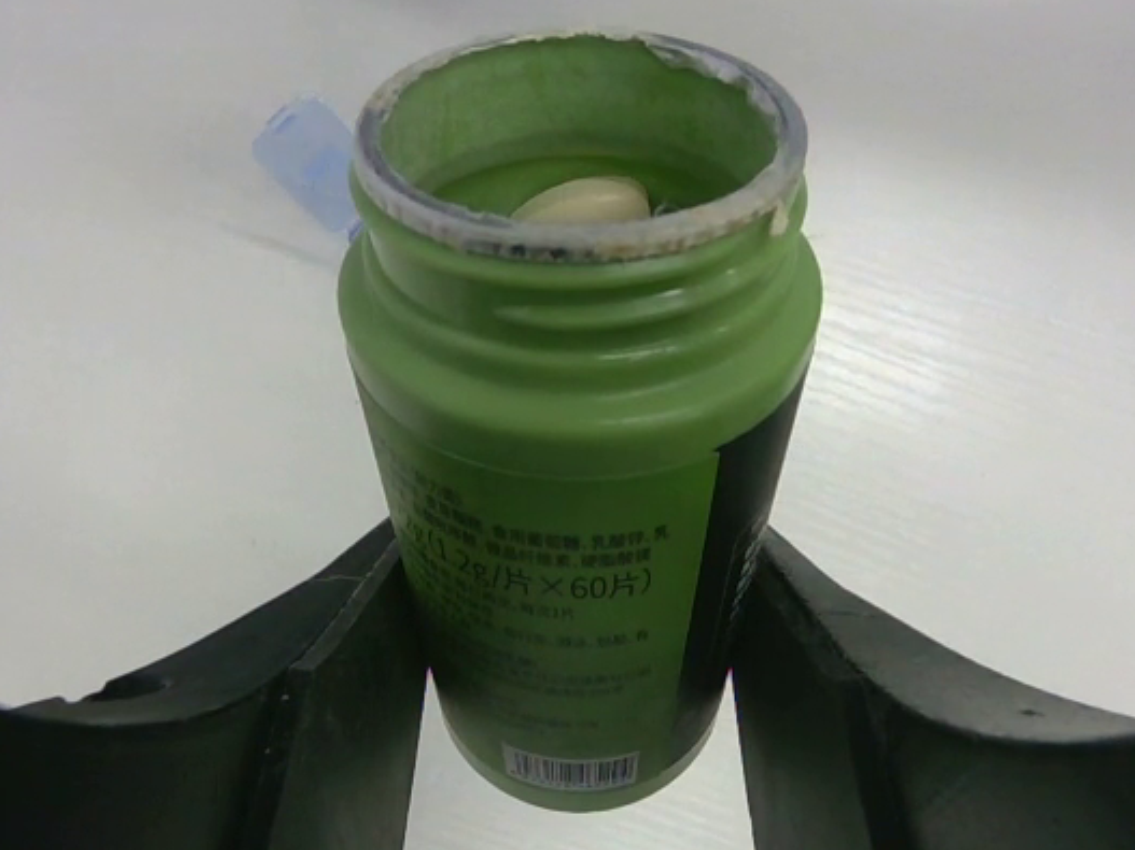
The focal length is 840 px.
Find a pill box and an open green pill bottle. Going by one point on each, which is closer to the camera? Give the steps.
Pill box: at (304, 145), depth ≈ 26.7 cm
Open green pill bottle: at (576, 405), depth ≈ 7.0 cm
Comparison: 7.0 < 26.7
Closer: open green pill bottle
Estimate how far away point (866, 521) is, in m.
0.29
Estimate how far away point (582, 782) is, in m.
0.12
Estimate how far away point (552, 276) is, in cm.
6.4
